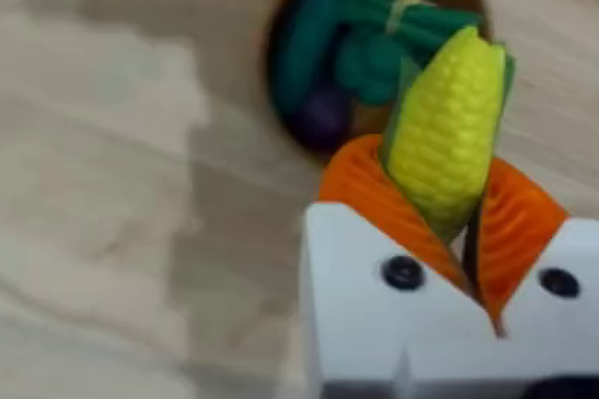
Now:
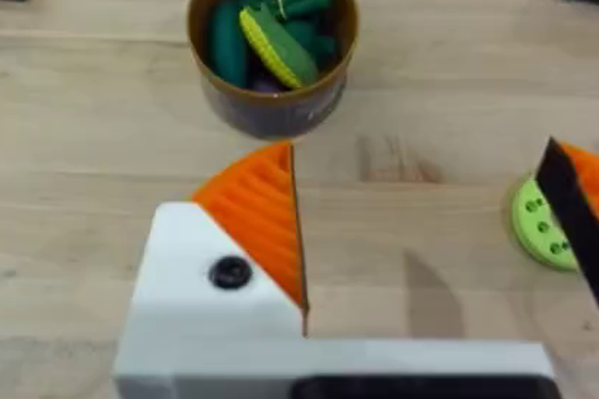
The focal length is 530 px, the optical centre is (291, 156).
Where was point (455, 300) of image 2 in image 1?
out of view
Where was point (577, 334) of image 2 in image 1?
out of view
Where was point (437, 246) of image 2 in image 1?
out of view
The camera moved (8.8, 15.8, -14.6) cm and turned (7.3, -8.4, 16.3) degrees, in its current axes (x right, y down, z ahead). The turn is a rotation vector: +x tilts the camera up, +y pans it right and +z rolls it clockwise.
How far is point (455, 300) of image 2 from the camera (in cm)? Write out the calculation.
Match in image 1: out of view, so can't triangulate
Depth by eye ≈ 52.3 cm
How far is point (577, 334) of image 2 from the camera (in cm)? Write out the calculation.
Match in image 1: out of view, so can't triangulate
Depth by eye ≈ 52.6 cm
